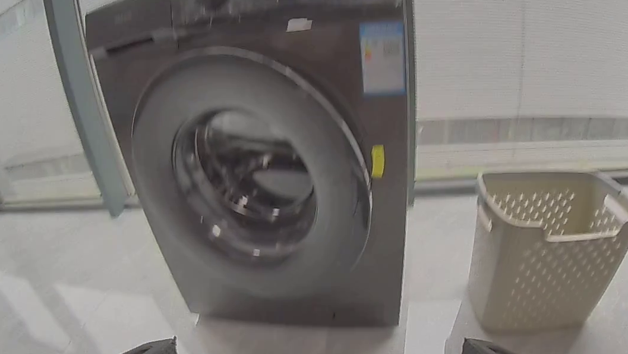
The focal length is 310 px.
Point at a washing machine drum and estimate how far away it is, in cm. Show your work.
Position in the image: (250, 173)
Edge pixels: (142, 98), (363, 250)
Size in pixels = sqrt((363 - 142)**2 + (250 - 98)**2) = 268 px
Physical size ~ 53.4 cm
Distance = focal length * physical size / size in pixels = 310 * 53.4 / 268 = 61.8 cm
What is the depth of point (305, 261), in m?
0.66
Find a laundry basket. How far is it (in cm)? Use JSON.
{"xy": [535, 243], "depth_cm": 53.3}
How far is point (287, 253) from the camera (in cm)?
66.4
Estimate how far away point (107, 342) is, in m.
0.76
